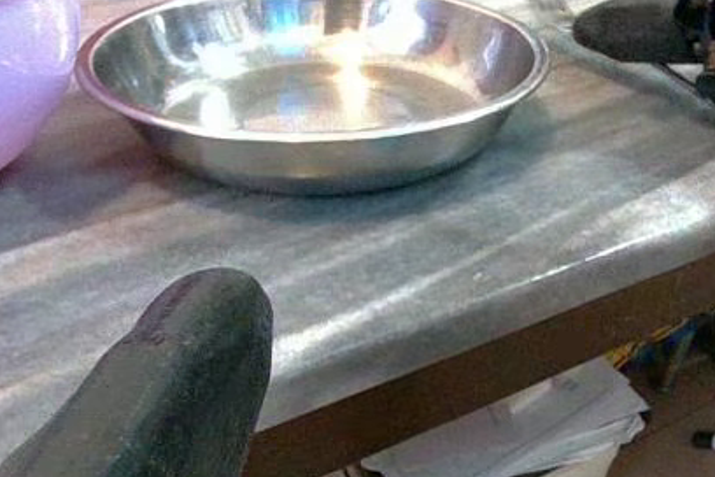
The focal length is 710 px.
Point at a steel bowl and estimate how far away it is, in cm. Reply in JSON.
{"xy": [302, 90], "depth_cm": 27.3}
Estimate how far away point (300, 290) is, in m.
0.184
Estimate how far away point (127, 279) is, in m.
0.183
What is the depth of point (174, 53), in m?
0.259
